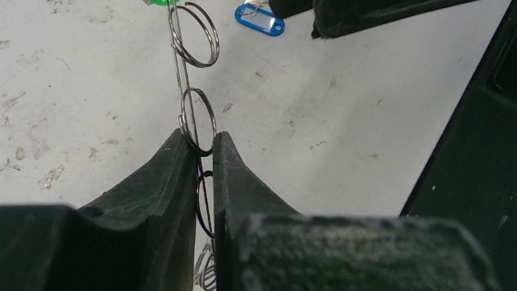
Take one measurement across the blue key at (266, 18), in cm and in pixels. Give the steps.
Real size ≈ 4.8 cm
Endpoints: (237, 7), (285, 26)
Size in the image = sqrt((285 - 237)^2 + (26 - 7)^2) = 52 px
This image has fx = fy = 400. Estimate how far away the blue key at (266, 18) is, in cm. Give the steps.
Distance from the camera = focal length * real size / size in the image = 400 * 4.8 / 52 = 36.9 cm
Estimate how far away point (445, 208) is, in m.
0.306
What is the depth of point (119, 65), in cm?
34.4
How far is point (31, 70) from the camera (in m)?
0.337
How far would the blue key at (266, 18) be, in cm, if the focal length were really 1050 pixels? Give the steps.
Distance from the camera = focal length * real size / size in the image = 1050 * 4.8 / 52 = 96.9 cm
